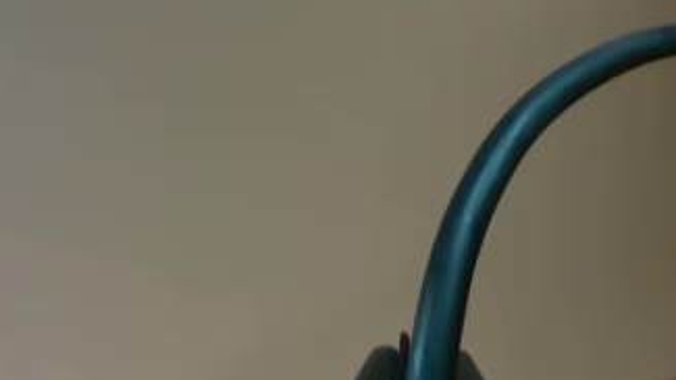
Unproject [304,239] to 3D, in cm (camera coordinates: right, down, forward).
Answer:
(-2.3, 3.7, 52.6)

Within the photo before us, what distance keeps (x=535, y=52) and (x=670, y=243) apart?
219mm

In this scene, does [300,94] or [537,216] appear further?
[537,216]

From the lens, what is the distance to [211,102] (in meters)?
0.464

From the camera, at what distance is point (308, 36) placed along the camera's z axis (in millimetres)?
441

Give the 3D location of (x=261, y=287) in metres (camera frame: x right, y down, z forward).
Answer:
(-0.058, 0.075, 0.549)

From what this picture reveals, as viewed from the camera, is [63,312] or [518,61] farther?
[63,312]

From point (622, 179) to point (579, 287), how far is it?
0.109 metres

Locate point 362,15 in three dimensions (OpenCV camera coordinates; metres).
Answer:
(0.017, -0.114, 0.434)

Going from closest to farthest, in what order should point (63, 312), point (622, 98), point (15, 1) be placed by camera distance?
point (15, 1), point (622, 98), point (63, 312)

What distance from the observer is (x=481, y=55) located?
44.8cm

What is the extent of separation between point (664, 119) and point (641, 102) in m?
0.025

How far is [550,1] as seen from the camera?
0.428m

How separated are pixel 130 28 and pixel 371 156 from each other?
18.1 centimetres

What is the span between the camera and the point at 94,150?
18.97 inches

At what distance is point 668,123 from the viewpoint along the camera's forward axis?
1.566 ft

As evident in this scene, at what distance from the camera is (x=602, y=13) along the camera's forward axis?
43.2 centimetres

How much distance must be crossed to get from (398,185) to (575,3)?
0.181 m

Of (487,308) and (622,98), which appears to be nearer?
(622,98)

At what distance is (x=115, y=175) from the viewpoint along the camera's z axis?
19.37 inches

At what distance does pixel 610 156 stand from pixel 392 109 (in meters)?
0.173

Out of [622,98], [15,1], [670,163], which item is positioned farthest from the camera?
[670,163]

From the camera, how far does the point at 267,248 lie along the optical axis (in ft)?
1.733
